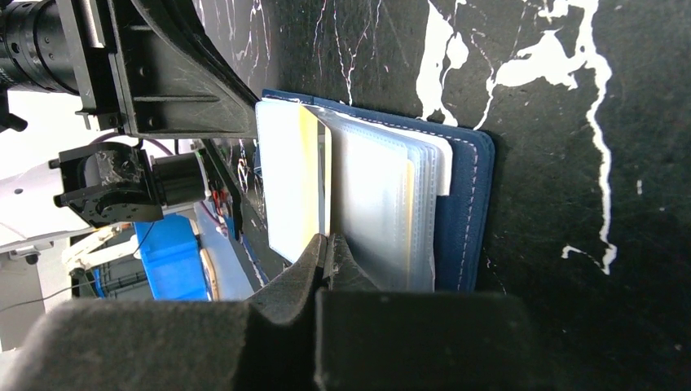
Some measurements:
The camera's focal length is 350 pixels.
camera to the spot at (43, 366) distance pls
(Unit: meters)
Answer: 0.030 metres
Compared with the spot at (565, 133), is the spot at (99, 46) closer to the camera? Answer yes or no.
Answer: no
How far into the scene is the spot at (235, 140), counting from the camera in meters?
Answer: 0.323 metres
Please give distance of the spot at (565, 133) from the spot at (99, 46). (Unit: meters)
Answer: 0.221 metres
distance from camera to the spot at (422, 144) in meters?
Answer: 0.107 metres
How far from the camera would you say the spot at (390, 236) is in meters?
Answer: 0.127 metres
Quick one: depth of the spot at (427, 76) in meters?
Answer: 0.106 metres
